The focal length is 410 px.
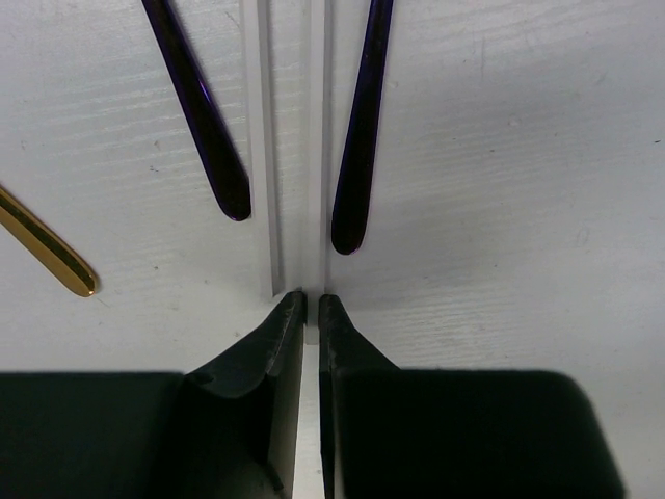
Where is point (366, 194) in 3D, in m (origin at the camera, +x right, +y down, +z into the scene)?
(0.012, -0.019, 0.130)

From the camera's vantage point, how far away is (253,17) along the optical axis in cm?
10.7

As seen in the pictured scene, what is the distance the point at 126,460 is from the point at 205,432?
0.053ft

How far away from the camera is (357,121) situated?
0.119 meters

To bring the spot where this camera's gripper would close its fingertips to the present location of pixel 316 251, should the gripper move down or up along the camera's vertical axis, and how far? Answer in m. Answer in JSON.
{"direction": "up", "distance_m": 0.019}

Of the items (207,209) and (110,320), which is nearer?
(207,209)

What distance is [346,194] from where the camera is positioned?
12.9 cm

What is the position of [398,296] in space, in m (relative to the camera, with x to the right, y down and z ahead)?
(0.026, 0.015, 0.149)

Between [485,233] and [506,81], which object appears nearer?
[506,81]

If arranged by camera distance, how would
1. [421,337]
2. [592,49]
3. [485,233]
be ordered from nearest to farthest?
[592,49]
[485,233]
[421,337]

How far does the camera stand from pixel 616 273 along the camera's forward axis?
0.479 feet

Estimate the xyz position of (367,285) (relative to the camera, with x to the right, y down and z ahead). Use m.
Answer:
(0.014, 0.011, 0.147)

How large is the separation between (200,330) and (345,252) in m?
0.064

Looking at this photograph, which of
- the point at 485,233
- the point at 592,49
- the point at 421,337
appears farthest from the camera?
the point at 421,337

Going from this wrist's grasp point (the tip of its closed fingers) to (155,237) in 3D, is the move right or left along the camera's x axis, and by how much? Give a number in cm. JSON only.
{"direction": "left", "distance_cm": 5.3}

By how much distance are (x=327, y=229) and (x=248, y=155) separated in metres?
0.035

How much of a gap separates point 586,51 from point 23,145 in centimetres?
16.7

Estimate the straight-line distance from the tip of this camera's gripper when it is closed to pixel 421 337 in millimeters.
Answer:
45

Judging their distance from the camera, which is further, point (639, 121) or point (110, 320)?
point (110, 320)

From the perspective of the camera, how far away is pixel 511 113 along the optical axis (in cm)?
12.0

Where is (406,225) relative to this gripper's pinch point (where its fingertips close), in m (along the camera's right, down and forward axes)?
(0.032, -0.027, -0.013)

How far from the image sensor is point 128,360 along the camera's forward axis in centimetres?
16.2

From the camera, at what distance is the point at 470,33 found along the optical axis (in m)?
0.110

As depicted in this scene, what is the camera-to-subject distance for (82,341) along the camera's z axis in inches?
6.17

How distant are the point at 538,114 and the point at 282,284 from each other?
3.88 inches

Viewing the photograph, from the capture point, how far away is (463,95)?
0.385ft

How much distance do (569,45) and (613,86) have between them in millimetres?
19
